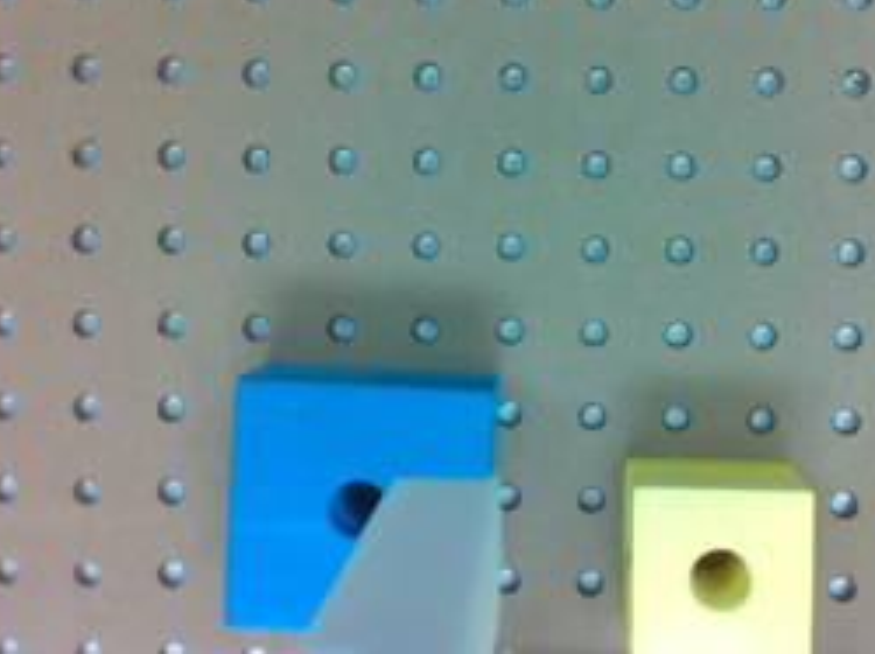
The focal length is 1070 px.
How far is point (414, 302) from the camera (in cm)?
31.6
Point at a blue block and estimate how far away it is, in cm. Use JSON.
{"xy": [316, 428], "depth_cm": 28.8}
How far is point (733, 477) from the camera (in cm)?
29.8
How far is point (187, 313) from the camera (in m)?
0.317
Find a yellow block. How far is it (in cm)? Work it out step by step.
Pixel: (719, 533)
Edge pixels: (628, 556), (813, 556)
Apparent size = 813 - 628 = 185 px
Real size ≈ 4.9 cm
Depth = focal length · real size / apparent size = 1070 · 4.9 / 185 = 28.3 cm
